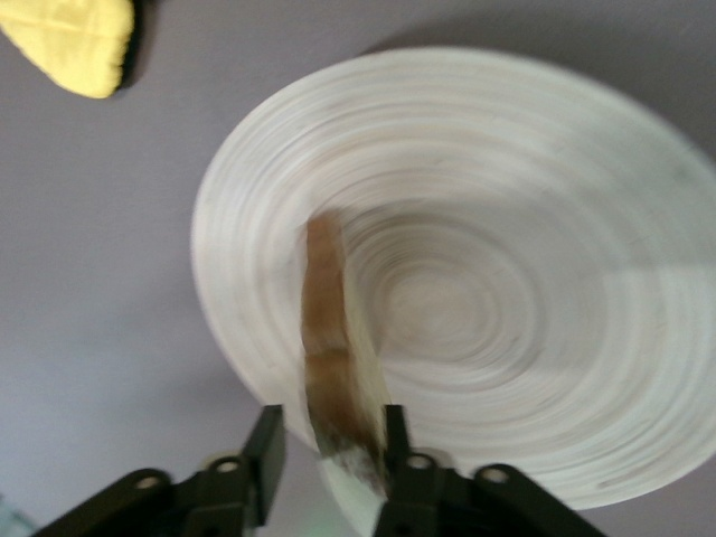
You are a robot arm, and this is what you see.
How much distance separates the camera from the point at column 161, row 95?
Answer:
Around 26.6 cm.
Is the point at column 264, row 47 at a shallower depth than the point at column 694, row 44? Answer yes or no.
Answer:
no
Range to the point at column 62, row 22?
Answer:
Approximately 23.8 cm.
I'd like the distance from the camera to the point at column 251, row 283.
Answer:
Somewhere near 28.1 cm.
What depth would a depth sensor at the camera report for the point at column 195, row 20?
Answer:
Looks like 23.4 cm.
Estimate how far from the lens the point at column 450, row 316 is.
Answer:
I'd estimate 26.2 cm.
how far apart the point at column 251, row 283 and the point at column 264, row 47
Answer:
Somewhere around 13.9 cm.
